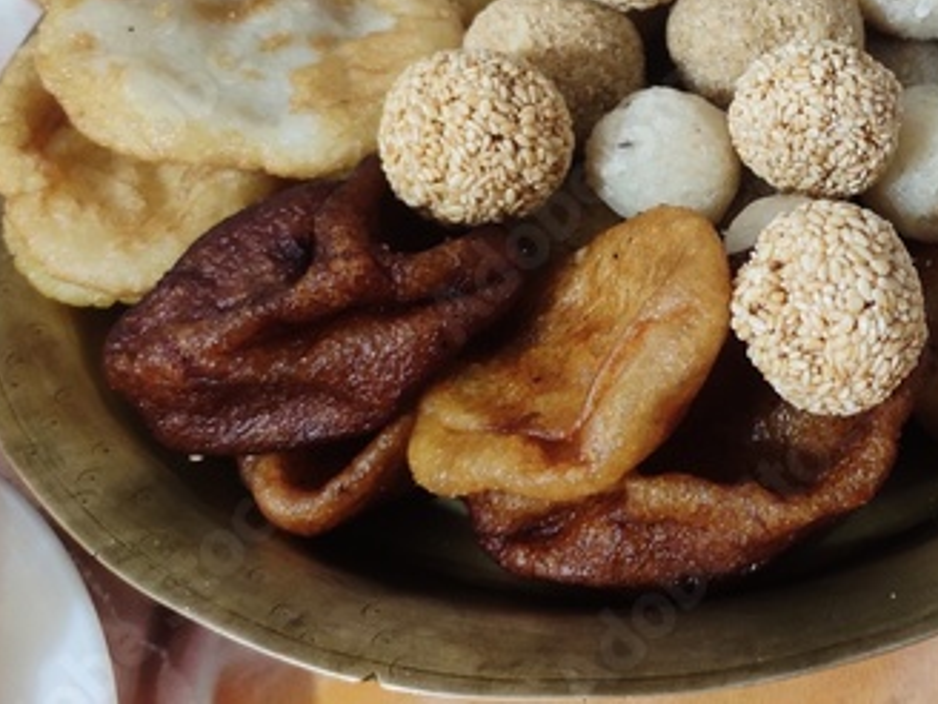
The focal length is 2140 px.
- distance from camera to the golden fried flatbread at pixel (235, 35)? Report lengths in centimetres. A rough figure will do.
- 48 centimetres.
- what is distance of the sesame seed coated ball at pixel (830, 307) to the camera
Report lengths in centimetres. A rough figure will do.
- Roughly 40 centimetres from the viewpoint.
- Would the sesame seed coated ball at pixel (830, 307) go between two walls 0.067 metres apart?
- yes
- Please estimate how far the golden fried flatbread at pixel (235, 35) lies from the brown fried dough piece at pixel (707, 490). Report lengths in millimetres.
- That's roughly 157 millimetres.
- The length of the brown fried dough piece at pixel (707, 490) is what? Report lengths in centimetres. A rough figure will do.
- I'd guess 9 centimetres.
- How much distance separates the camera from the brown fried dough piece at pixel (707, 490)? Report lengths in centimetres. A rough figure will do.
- 41 centimetres.
